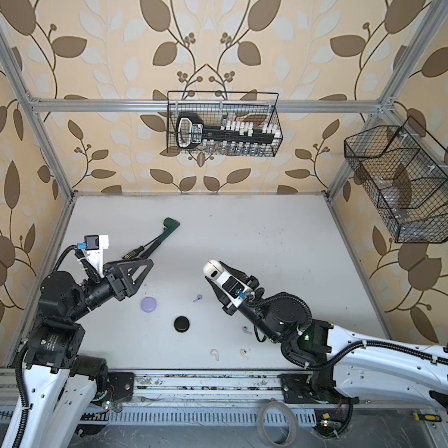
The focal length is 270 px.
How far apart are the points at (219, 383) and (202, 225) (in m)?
0.561
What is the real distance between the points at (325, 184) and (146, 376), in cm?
105.4
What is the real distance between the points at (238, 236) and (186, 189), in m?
0.334
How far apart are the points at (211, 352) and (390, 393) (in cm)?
42.5
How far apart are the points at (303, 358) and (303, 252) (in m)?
0.569
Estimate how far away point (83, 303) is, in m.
0.543
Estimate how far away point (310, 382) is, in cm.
73.4
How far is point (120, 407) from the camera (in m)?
0.715
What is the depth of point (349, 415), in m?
0.704
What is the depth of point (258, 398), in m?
0.741
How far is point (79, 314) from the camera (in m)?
0.543
